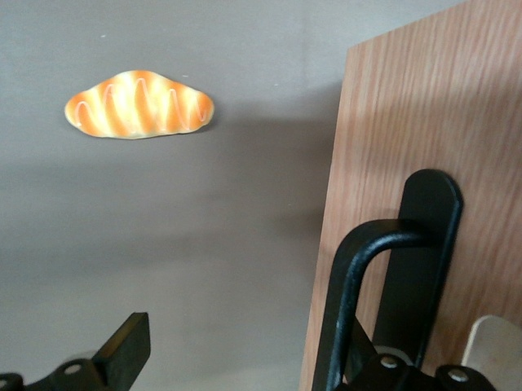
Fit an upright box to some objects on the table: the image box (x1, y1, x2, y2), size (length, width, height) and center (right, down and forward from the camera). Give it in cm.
1. toy bread: [64, 70, 214, 139]; [13.1, 6.0, 3.7]; [-11.5, -8.8, 30.8] cm

